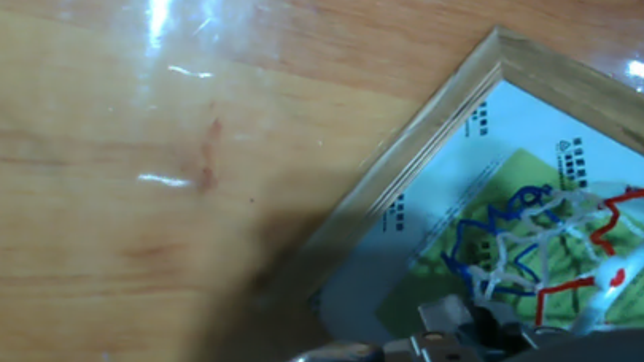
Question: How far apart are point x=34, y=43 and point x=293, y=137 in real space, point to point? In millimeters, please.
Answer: Just about 174 millimeters.

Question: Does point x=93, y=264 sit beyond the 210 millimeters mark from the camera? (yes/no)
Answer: Yes

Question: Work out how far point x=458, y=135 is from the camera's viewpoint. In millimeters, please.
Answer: Roughly 472 millimeters.

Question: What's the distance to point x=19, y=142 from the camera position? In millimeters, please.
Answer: It's 464 millimeters away.

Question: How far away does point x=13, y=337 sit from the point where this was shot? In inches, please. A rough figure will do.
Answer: Roughly 19 inches from the viewpoint.

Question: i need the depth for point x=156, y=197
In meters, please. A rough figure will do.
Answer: Close to 0.48 meters.

